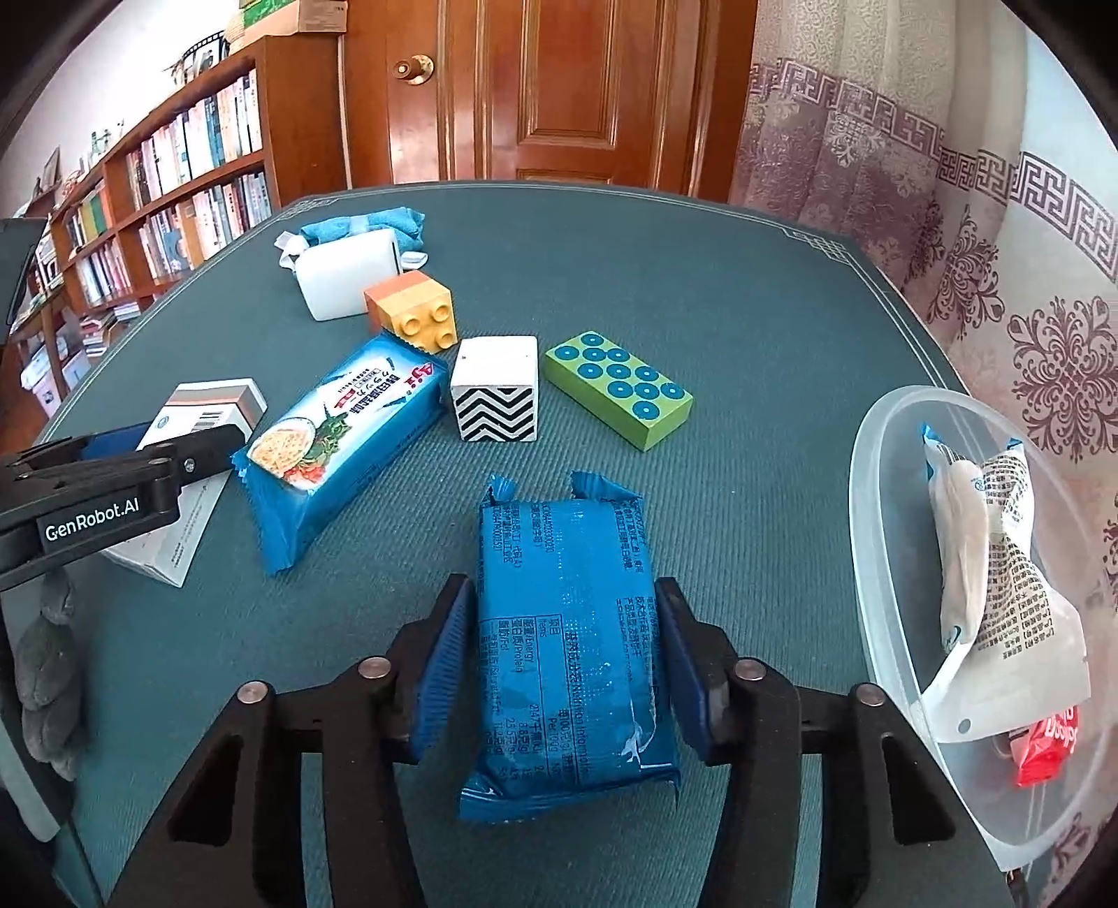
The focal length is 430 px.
the cube_width (centimeters): 3.1
nearer of the cracker pack and the sealed packet: sealed packet
depth order the tub vs the cube - farther: cube
